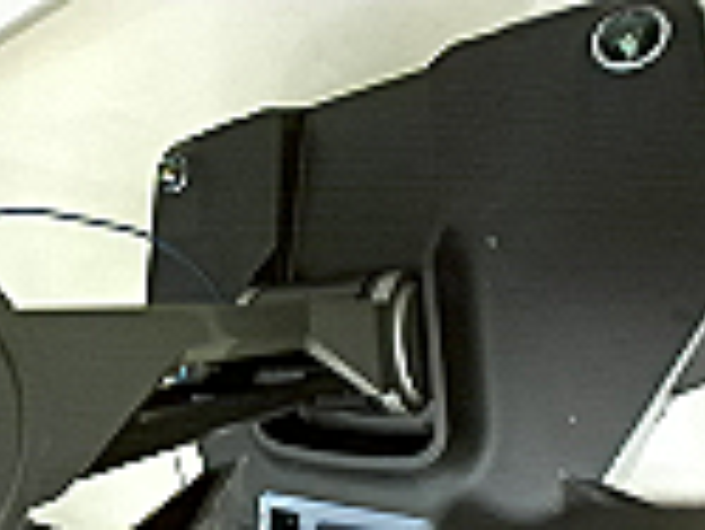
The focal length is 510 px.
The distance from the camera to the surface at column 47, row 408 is 18.5 cm.
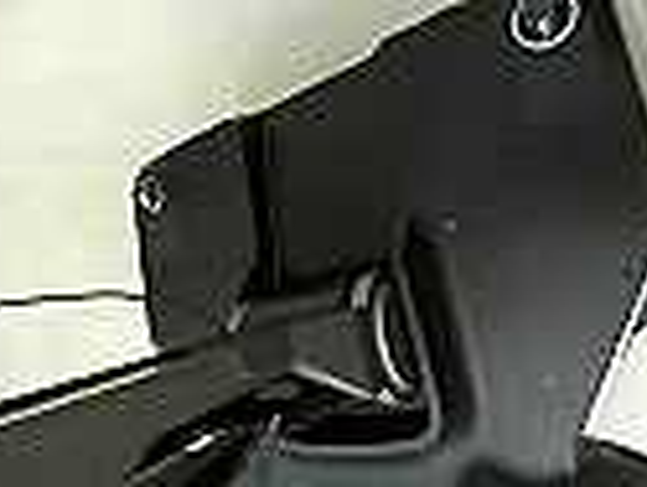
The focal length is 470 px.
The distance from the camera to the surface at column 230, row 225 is 60.4 cm.
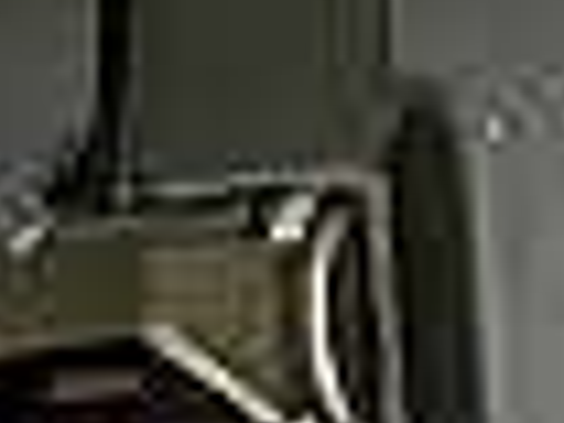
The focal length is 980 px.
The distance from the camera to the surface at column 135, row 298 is 35.7 cm.
